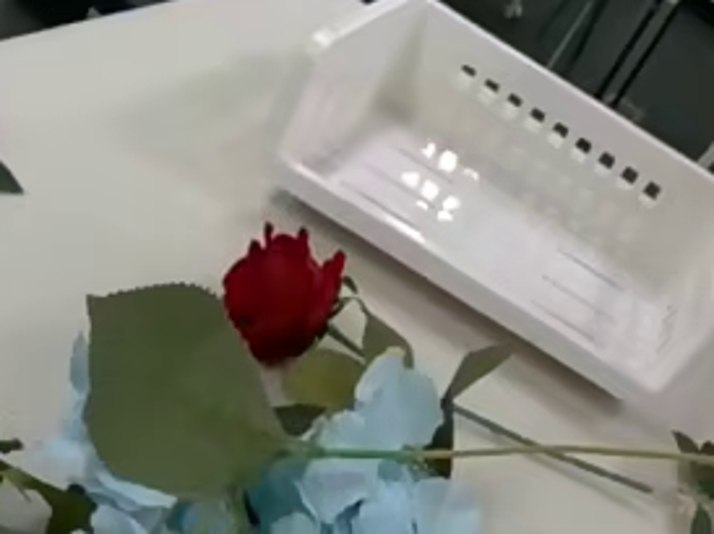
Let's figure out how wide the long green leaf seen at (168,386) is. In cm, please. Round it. 7 centimeters
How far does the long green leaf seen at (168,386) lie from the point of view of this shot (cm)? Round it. 40 centimeters
